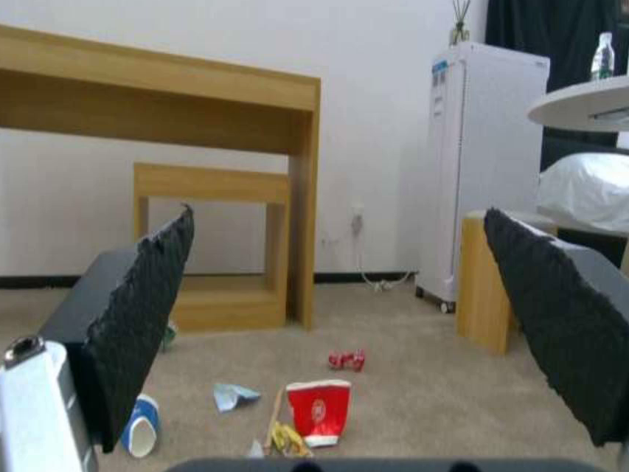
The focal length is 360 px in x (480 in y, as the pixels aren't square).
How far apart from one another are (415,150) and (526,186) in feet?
2.280

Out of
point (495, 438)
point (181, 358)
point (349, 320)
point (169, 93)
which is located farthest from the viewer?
point (349, 320)

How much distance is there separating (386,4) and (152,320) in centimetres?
244.6

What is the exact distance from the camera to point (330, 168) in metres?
2.166

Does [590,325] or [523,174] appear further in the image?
[523,174]

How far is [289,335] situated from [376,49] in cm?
150.2

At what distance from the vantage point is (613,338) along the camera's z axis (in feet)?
0.256

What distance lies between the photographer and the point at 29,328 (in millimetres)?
1296

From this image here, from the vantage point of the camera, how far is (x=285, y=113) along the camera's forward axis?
170.2cm

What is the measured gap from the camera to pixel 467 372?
48.97 inches

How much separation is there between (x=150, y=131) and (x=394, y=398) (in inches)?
50.91

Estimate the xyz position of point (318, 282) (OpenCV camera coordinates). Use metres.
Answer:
(0.026, 0.216, 2.179)

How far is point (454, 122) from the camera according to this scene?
1.775 metres

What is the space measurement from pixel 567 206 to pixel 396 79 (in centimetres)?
129.3

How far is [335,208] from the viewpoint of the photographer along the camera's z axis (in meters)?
2.193

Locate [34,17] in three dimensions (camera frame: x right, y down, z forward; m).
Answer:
(-1.345, -0.787, 1.651)

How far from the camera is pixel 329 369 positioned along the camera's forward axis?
1195 mm

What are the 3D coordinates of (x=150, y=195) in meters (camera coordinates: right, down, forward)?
(-0.602, -0.112, 1.282)

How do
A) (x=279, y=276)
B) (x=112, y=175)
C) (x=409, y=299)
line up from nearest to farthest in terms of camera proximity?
(x=279, y=276)
(x=112, y=175)
(x=409, y=299)

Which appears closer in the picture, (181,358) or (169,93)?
(181,358)

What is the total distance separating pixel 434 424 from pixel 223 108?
4.215 feet

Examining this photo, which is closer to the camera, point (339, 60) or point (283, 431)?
point (283, 431)

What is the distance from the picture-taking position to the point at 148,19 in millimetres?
1800
